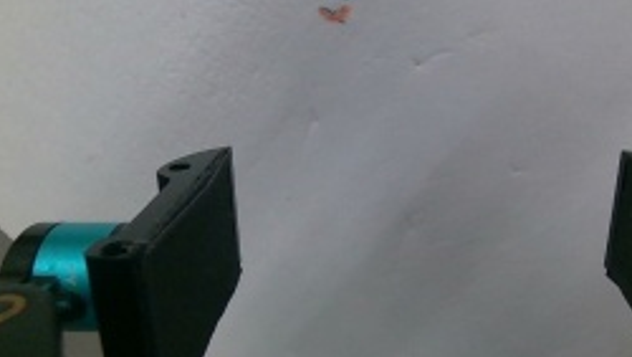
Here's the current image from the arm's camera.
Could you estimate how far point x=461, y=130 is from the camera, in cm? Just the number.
15.8

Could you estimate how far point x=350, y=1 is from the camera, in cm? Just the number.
15.9

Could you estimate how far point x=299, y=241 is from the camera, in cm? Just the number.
17.6

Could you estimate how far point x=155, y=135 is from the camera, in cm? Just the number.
18.0

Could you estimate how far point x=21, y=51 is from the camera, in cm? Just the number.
18.6

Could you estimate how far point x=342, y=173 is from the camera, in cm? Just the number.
16.9

